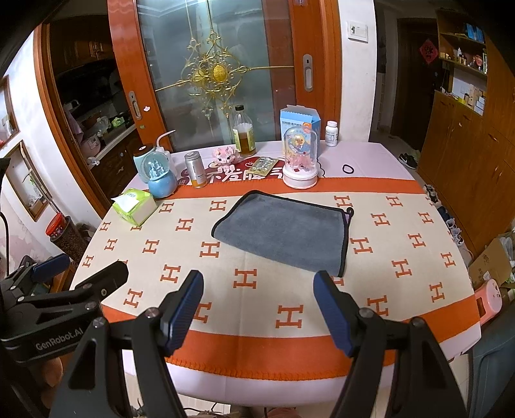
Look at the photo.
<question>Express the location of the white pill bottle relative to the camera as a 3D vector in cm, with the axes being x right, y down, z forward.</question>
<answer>(29.3, -36.5, 68.7)</answer>
